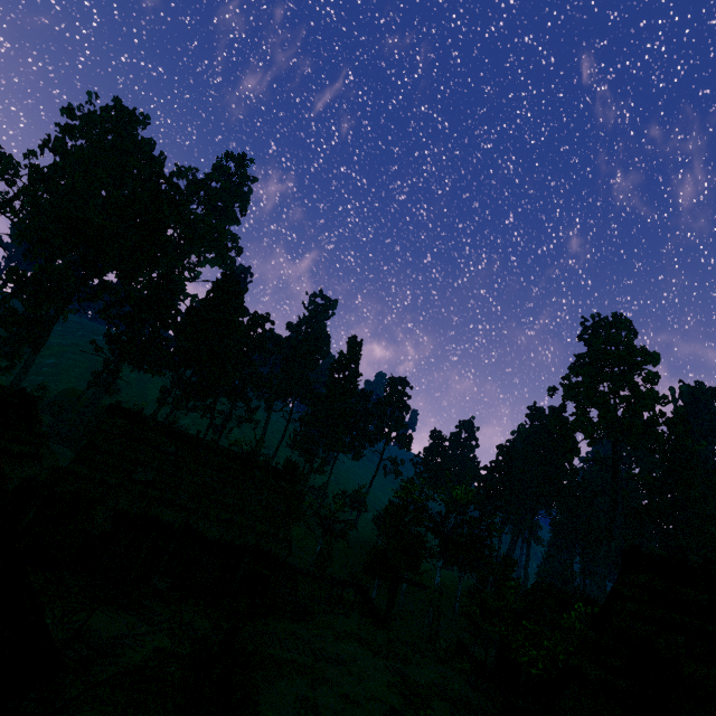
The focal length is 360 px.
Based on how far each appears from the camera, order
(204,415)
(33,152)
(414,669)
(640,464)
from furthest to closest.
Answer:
(640,464), (33,152), (204,415), (414,669)

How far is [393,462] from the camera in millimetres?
68125

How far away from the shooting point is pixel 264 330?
202 ft

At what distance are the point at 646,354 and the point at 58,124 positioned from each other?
102354 millimetres

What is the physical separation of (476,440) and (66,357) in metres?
90.9

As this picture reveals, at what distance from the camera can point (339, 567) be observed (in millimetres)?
47031

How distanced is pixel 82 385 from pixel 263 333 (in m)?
40.8

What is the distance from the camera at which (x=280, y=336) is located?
6950cm

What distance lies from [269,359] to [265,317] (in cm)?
1098

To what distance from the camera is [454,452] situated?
76375 millimetres

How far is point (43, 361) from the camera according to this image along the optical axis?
73125 mm

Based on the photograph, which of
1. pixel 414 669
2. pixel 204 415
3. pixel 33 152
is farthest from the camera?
pixel 33 152

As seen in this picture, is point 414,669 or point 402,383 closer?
point 414,669

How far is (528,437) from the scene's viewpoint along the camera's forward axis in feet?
237

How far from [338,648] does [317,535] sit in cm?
3398

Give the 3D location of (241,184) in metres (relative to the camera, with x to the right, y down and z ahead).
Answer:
(-23.96, -35.66, 73.38)

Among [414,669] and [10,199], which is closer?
[414,669]

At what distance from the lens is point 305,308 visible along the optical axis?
75.3 metres

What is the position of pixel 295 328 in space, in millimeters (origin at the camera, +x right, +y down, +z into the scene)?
(-13116, -6263, 75625)

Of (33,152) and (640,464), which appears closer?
(33,152)

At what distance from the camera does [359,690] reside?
1481 centimetres

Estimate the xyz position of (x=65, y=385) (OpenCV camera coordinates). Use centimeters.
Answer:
(-5547, 520, 6788)

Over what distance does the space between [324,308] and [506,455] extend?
1814 inches
